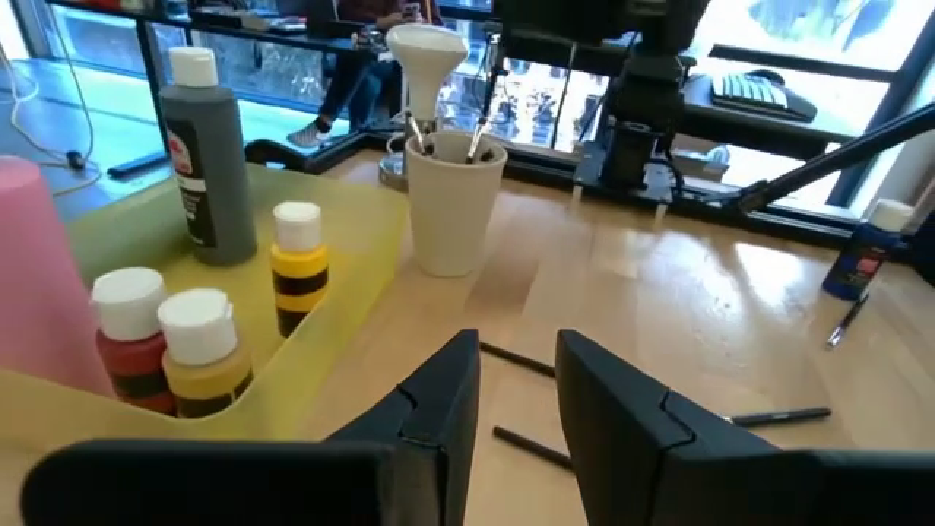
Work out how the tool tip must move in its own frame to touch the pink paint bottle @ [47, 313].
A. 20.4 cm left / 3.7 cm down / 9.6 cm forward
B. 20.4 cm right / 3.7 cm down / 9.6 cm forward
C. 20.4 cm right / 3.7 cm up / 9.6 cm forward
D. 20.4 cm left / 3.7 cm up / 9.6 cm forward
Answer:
A.
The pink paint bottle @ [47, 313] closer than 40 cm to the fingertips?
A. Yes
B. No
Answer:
A.
